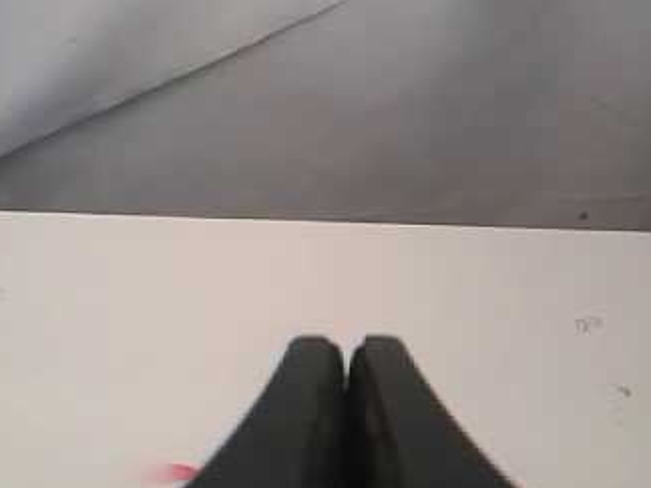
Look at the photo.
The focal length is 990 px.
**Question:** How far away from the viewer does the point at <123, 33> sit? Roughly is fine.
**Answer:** 93 cm

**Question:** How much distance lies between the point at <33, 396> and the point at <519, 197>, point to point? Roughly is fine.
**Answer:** 57 cm

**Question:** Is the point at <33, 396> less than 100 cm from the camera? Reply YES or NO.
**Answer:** YES

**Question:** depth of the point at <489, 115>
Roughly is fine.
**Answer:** 94 cm

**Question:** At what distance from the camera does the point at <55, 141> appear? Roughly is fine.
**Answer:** 99 cm

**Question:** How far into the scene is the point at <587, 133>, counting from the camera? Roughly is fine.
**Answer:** 94 cm

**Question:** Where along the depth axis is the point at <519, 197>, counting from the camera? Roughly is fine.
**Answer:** 97 cm

